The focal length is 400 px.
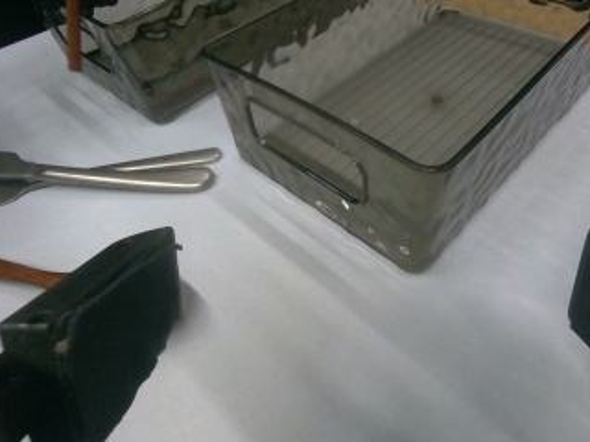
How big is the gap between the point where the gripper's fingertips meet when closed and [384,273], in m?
0.099

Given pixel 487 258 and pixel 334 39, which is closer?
pixel 487 258

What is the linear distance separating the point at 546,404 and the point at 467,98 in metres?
0.207

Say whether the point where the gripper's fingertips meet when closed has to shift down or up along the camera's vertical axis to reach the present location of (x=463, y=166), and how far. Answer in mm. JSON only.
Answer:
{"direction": "up", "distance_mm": 28}

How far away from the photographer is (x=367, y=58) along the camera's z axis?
0.320m

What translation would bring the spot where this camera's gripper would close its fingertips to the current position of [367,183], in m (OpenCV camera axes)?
(0.013, -0.023, 0.063)

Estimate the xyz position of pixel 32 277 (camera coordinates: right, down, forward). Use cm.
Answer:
(-13.9, 3.0, 22.6)

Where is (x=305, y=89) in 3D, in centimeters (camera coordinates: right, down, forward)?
(0.8, -9.6, 29.1)

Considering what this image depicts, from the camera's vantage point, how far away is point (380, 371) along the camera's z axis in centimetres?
17.4

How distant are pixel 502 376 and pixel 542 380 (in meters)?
0.017

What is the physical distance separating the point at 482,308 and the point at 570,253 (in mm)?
60

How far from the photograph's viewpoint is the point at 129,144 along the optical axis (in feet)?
0.989

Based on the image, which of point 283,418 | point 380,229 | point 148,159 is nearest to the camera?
point 283,418

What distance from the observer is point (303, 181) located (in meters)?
0.223

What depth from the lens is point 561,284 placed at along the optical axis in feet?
0.604

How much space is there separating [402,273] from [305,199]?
0.072 meters

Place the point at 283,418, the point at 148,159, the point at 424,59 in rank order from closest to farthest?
the point at 283,418, the point at 148,159, the point at 424,59

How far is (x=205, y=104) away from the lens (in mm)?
321

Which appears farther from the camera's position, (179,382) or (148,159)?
(148,159)

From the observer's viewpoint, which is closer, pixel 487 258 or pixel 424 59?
pixel 487 258

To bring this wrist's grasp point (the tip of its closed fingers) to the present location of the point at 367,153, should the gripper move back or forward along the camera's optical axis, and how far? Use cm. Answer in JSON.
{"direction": "forward", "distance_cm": 5.0}

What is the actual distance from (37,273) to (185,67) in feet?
0.551

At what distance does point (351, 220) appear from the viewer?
0.209m

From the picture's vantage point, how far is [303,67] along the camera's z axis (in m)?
0.279

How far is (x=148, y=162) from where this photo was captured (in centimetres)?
27.6

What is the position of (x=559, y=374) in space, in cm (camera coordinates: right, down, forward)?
(11.3, 6.6, 16.0)

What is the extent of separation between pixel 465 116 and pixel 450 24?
0.435 ft
